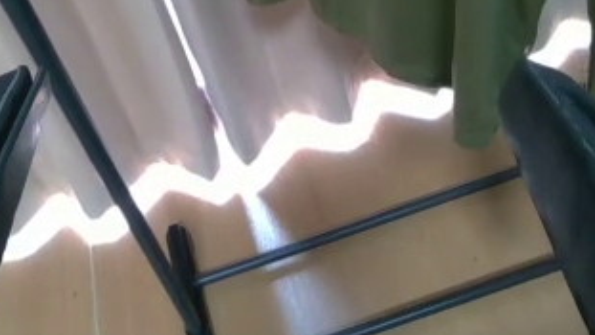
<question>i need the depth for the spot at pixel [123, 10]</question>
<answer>85.6 centimeters</answer>
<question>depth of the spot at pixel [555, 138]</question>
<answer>16.0 centimeters</answer>
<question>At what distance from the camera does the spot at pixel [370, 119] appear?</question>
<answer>111.2 centimeters</answer>
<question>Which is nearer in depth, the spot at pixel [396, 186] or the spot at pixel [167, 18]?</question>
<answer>the spot at pixel [167, 18]</answer>
